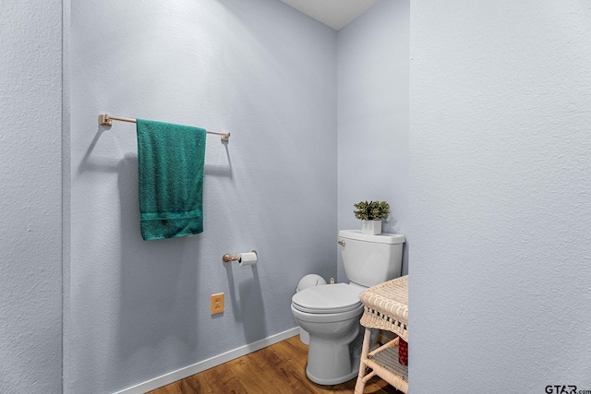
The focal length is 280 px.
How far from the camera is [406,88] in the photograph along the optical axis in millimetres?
1782

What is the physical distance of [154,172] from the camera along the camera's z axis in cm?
143

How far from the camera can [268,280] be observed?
74.9 inches

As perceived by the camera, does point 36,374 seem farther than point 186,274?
No

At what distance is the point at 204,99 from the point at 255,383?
1603 millimetres

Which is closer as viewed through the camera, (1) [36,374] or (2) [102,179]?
(1) [36,374]

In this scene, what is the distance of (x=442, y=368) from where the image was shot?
2.84ft

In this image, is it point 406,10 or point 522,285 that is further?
point 406,10

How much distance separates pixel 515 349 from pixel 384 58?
5.86 feet

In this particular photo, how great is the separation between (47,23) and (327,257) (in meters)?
2.00

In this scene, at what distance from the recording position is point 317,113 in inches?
86.0

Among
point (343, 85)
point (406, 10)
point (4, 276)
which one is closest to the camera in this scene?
point (4, 276)

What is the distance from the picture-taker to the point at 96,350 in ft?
4.37

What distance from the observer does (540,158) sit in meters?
0.69

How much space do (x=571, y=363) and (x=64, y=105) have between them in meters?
1.27

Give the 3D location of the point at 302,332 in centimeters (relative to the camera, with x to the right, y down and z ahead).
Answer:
(5, 93, 194)

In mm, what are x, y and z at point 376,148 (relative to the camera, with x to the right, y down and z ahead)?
(566, -343, 1987)

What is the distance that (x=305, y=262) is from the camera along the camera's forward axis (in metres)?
2.09

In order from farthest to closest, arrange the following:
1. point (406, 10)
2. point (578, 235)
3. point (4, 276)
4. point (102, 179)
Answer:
point (406, 10) → point (102, 179) → point (578, 235) → point (4, 276)

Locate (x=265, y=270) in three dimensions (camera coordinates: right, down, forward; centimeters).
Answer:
(-20, 49, 189)

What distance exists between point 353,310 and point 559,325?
3.07 ft

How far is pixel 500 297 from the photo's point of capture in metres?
0.75

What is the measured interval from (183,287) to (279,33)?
1.75 m
